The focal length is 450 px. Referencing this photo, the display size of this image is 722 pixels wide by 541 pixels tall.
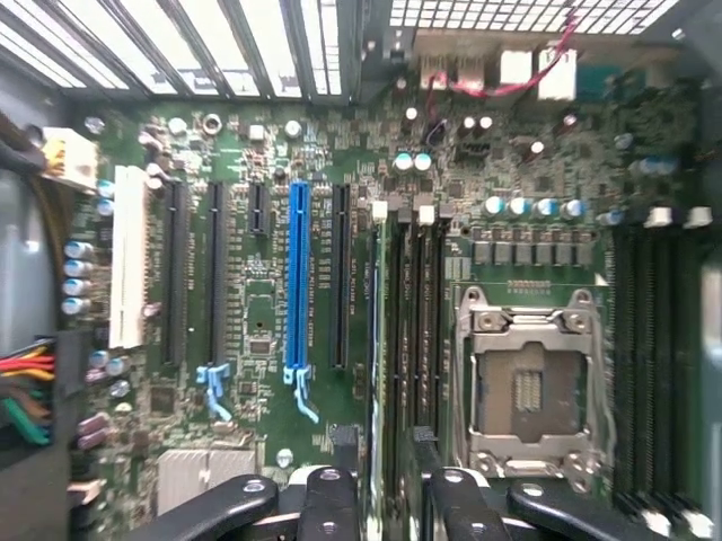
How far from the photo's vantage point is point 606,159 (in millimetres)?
230

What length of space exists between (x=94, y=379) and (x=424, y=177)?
0.618 ft

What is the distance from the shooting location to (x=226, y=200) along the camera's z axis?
21.7 centimetres

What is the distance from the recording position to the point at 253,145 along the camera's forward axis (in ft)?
0.741

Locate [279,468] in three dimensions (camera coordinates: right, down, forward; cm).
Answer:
(-4.0, 9.6, 22.0)

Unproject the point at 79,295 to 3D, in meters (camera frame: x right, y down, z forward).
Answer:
(-0.137, 0.010, 0.215)

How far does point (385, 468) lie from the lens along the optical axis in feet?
0.718

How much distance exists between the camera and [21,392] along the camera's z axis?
7.24 inches

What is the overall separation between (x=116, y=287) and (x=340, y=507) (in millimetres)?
166

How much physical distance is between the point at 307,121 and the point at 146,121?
0.082m

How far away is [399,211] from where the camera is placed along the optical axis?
208mm

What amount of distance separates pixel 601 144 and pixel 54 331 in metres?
0.294

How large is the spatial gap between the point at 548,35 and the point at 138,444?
10.73 inches

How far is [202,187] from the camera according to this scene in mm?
224

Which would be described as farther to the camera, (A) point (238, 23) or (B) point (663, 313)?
(B) point (663, 313)

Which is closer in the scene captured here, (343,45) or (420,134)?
(343,45)

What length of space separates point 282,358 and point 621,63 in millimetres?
221

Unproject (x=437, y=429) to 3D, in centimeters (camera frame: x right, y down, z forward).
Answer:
(3.8, 7.7, 22.0)

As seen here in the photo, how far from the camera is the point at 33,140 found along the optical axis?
204 mm

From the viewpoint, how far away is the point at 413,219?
218mm

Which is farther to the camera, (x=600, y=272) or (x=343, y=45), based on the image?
(x=600, y=272)
